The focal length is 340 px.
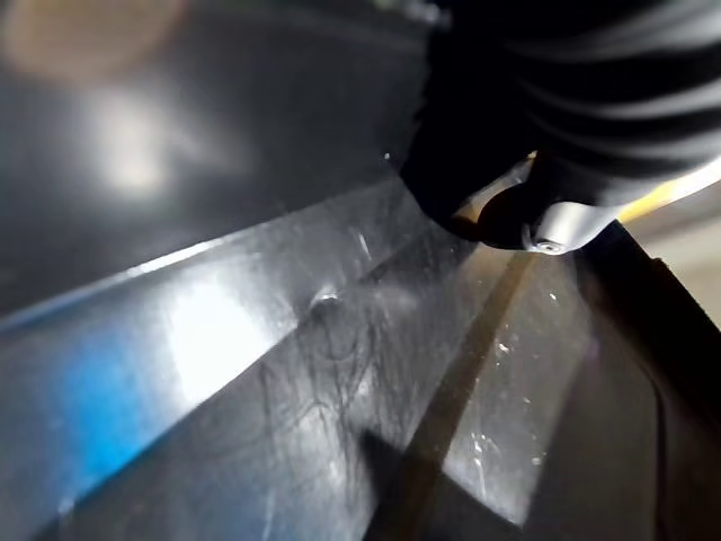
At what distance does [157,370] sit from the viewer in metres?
0.043

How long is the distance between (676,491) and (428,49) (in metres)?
0.139

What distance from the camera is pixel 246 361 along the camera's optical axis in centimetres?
4.9

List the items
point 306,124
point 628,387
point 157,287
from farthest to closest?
point 628,387 > point 306,124 > point 157,287

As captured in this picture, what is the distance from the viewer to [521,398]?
0.087 meters

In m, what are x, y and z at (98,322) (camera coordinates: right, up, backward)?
(-0.033, -0.005, -0.041)

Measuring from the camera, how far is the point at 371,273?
0.239 ft

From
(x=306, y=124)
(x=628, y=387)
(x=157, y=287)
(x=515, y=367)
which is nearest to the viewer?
(x=157, y=287)

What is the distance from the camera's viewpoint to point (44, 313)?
38 millimetres

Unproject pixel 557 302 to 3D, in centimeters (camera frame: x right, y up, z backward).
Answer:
(6.3, -0.8, -11.6)

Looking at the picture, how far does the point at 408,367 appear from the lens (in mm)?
68

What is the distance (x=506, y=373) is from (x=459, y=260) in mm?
32

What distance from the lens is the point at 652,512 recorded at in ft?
0.315

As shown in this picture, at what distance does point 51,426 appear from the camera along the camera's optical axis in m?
0.035

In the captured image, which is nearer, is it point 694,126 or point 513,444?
point 694,126

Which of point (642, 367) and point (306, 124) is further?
point (642, 367)

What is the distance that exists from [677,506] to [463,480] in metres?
0.083

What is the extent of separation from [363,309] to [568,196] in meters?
0.044

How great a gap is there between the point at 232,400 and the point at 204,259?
2.1 centimetres

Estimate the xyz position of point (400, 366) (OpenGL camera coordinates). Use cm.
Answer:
(0.6, -1.7, -6.6)

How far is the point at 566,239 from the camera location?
70 mm

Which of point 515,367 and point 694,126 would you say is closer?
point 694,126

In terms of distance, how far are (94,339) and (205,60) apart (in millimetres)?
35
